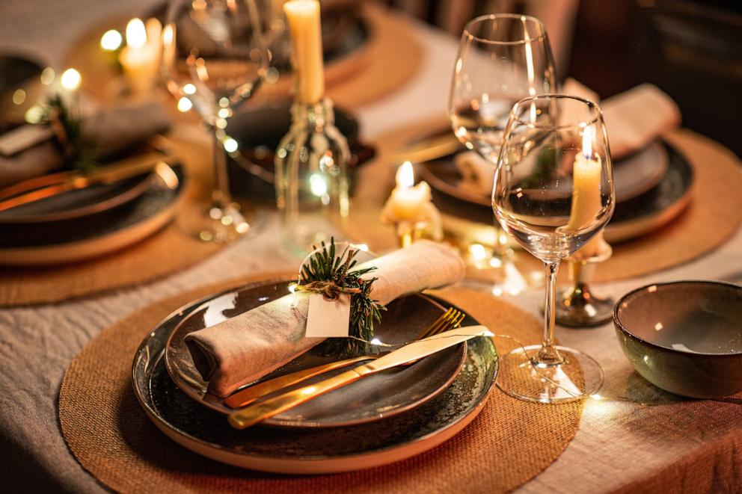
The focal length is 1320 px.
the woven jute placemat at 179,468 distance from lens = 35.7 inches
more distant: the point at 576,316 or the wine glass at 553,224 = The point at 576,316
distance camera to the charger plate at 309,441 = 35.6 inches
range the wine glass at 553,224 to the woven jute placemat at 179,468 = 12.3 inches
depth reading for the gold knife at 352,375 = 36.9 inches
